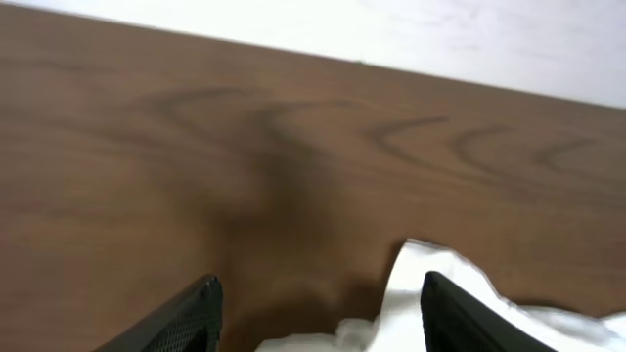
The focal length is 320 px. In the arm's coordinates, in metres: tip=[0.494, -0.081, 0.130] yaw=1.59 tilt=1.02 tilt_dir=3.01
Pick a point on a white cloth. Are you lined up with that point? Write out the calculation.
White cloth: at (568, 331)
Going straight down, the gripper lands at: (265, 332)
Gap right in the picture ~ 0.231 m
Gap up in the picture ~ 0.005 m
Picture right, in the arm's axes = (cos(yaw), sin(yaw)) = (cos(1.59), sin(1.59)) = (-0.019, 1.000)
Picture up, in the arm's axes = (-sin(yaw), cos(yaw)) = (-1.000, -0.019)
Move = gap right * picture right + gap up * picture up = 0.231 * (-0.019, 1.000) + 0.005 * (-1.000, -0.019) = (-0.009, 0.231) m
Target = tip + move = (0.494, -0.081) + (-0.009, 0.231) = (0.485, 0.150) m
Length of the move = sqrt((-0.009)**2 + 0.231**2) = 0.231 m
Lined up (within 0.02 m)? 0.231 >= 0.02, so no
